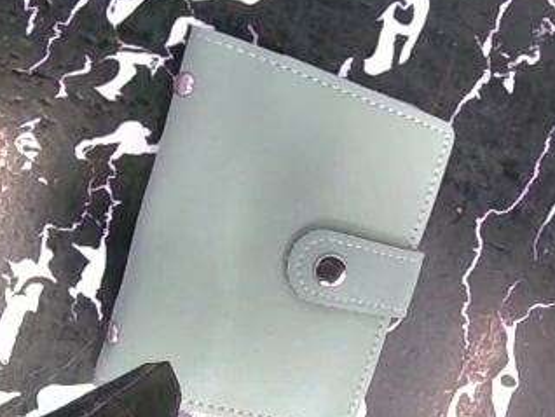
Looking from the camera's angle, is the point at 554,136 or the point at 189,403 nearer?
the point at 189,403

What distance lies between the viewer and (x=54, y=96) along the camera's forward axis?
19.7 centimetres

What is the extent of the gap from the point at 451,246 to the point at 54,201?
0.400 feet

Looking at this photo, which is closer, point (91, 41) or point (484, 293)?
point (91, 41)

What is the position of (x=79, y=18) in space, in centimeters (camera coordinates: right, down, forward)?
(-5.2, -5.0, 19.7)

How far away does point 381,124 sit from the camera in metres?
0.199

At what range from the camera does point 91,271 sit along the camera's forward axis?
202 millimetres

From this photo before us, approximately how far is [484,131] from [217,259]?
9.7 centimetres

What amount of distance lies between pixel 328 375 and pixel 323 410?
1.2cm

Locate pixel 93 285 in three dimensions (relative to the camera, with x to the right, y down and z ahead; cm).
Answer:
(-5.2, 2.2, 20.3)

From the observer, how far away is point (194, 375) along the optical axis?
199 millimetres

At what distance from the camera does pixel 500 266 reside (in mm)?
228

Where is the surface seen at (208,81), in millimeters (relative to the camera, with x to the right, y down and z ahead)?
(-18, -33, 191)

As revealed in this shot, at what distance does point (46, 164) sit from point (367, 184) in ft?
0.291

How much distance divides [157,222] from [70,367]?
0.051 m

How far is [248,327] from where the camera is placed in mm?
199

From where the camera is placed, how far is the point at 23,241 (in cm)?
19.8

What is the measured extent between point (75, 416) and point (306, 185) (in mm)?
105

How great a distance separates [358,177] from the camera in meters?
0.200

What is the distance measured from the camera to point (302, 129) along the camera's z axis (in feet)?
0.639
